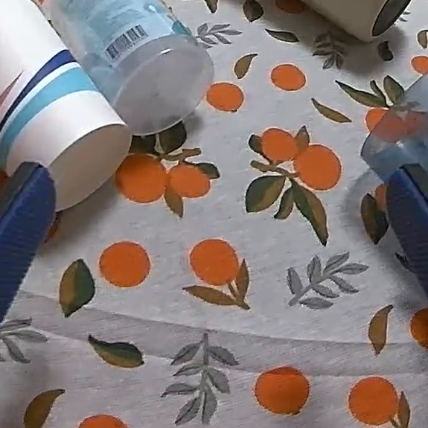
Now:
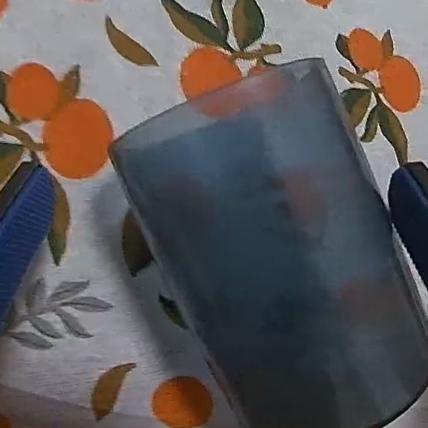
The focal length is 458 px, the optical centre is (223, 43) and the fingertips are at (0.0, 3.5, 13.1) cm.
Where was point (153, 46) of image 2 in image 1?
[345, 111]
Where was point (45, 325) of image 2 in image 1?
[325, 290]
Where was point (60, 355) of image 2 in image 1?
[339, 309]
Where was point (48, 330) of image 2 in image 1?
[327, 293]
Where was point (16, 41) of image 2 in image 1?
[257, 117]
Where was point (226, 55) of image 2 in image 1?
[389, 110]
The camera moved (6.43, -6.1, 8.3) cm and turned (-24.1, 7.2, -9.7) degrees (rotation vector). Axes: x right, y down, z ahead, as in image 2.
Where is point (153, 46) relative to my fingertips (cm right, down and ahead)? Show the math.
In image 1: (345, 111)
Lens distortion: small
Corrected for the turn = (345, 111) rotated by (24.1, -7.2, 9.7) degrees = (290, -69)
Disparity in x = 290 - 153 = 137 px
Pixels from centre = 290 - 223 = 67 px
Depth = (focal length * move right - pixels from centre * move ahead) / disparity = (458 * 6.43 - 67 * 8.3) / 137 = (2944.94 - 556.1) / 137 = 2388.84 / 137 = 17.4 cm
Right of the camera = (x - centre x) * depth / focal length = (153 - 223) * 17.4 / 458 = -2.7 cm
Down from the camera = (y - centre y) * depth / focal length = (46 - 43) * 17.4 / 458 = 0.1 cm
Offset = (right, down, depth) - fingertips = (-2.7, 0.1, 17.4) - (0.0, 3.5, 13.1) = (-2.7, -3.4, 4.3) cm
Is that point where the fingertips would close? no
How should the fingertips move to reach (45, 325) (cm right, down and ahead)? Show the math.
In image 1: (325, 290)
Lens distortion: too large to triangulate
Estimated depth ≈ 11.7 cm
Right of the camera ≈ -5.6 cm
Down from the camera ≈ 8.9 cm
Offset = (right, down, depth) - fingertips = (-5.6, 8.9, 11.7) - (0.0, 3.5, 13.1) = (-5.6, 5.4, -1.4) cm
Is that point where the fingertips would close? no
